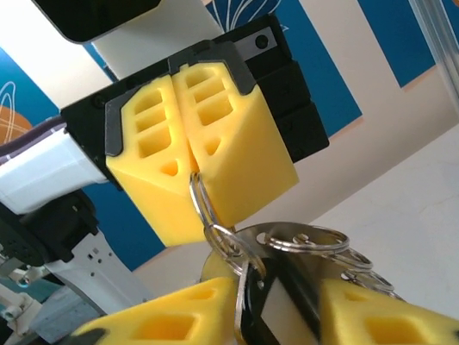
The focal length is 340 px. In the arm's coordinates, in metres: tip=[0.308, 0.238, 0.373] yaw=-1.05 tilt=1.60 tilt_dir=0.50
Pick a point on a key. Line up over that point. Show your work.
Key: at (263, 333)
Where the gripper would land: (278, 293)
Error right in the image ~ -0.002 m
Error up in the image ~ -0.015 m
Image right, in the arm's axes = (cos(yaw), sin(yaw)) = (cos(-1.05), sin(-1.05)) = (0.498, -0.867)
Image up, in the arm's axes = (-sin(yaw), cos(yaw)) = (0.867, 0.498)
Move = error right * image right + error up * image up = -0.002 * (0.498, -0.867) + (-0.015) * (0.867, 0.498) = (-0.014, -0.006) m
New position = tip + move = (0.308, 0.238) + (-0.014, -0.006) = (0.294, 0.232) m
Length of the move = sqrt((-0.014)**2 + (-0.006)**2) = 0.015 m
Lined up already (within 0.02 m)? 0.015 < 0.02, so yes
